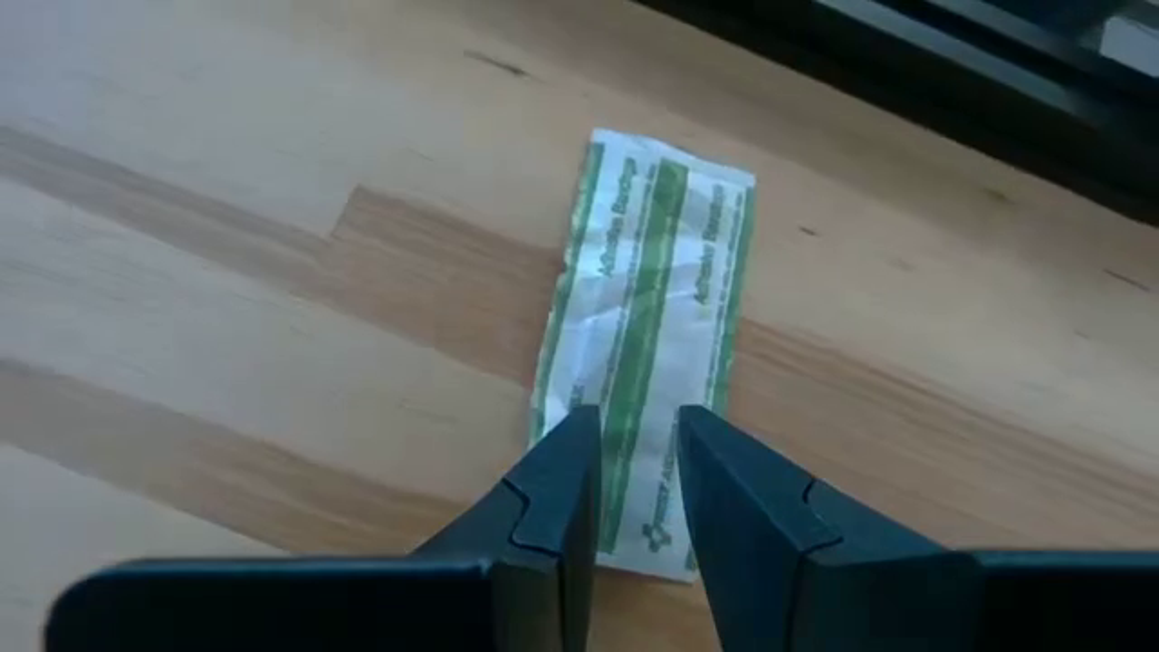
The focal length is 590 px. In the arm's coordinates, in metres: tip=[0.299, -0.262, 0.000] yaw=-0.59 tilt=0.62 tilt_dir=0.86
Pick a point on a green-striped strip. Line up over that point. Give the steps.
Green-striped strip: pixel (647, 317)
Spot straight below the gripper: (637, 434)
Offset right in the image ~ 0.003 m
Offset up in the image ~ 0.025 m
Image right, in the arm's axes = (cos(yaw), sin(yaw)) = (cos(-0.59), sin(-0.59)) = (0.831, -0.556)
Image up, in the arm's axes = (-sin(yaw), cos(yaw)) = (0.556, 0.831)
Move = offset right * image right + offset up * image up = 0.003 * (0.831, -0.556) + 0.025 * (0.556, 0.831) = (0.016, 0.019) m
New position = tip + move = (0.299, -0.262) + (0.016, 0.019) = (0.315, -0.243) m
Length of the move = sqrt(0.016**2 + 0.019**2) = 0.025 m
Lined up already (within 0.02 m)? 0.025 >= 0.02, so no
